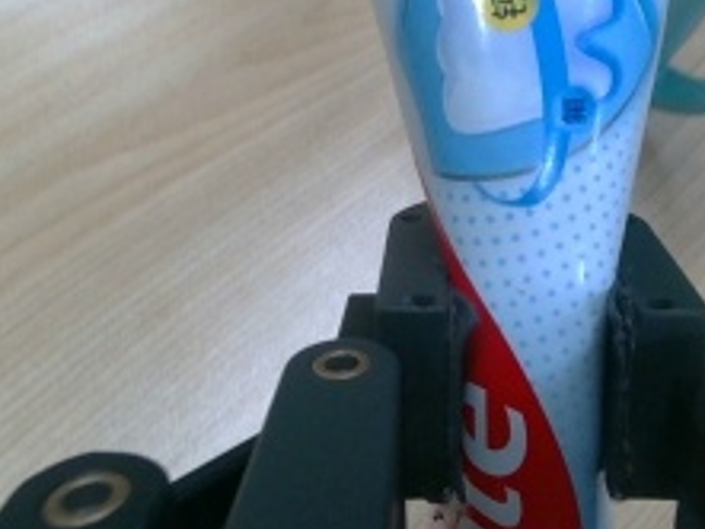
| front-most of the spot at pixel column 100, row 282, the spot at pixel column 393, row 339 | the spot at pixel column 393, row 339 |
| the spot at pixel column 314, row 224 depth | 23.0 cm |
| estimated depth of the spot at pixel column 502, row 297 | 8.4 cm |
| distance from the spot at pixel column 100, row 282 to the spot at pixel column 14, row 282 | 2.5 cm |
| camera depth of the spot at pixel column 572, row 444 | 8.4 cm |
| the spot at pixel column 14, row 282 depth estimate | 22.5 cm |
| the spot at pixel column 559, row 218 depth | 8.1 cm |
